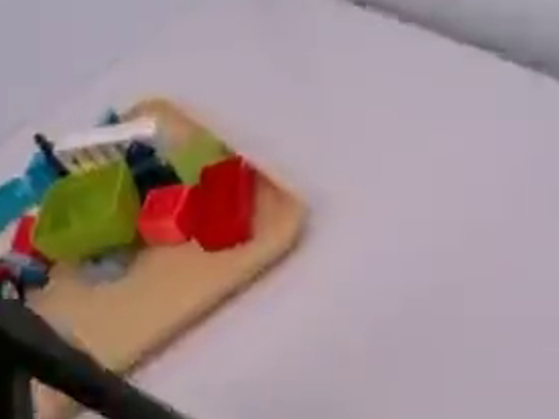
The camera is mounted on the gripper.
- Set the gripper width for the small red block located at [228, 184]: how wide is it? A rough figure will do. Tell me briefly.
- That'd be about 38 mm.
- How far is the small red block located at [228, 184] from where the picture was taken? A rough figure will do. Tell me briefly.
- Estimated at 515 mm.
